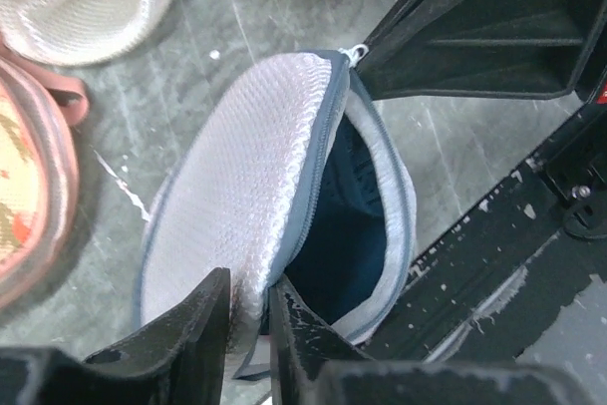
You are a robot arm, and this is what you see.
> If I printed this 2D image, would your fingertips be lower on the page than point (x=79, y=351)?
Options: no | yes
no
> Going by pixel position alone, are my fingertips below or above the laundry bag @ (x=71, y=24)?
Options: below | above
below
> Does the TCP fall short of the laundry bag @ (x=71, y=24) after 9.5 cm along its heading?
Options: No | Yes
Yes
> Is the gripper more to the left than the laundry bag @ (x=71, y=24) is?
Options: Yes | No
No
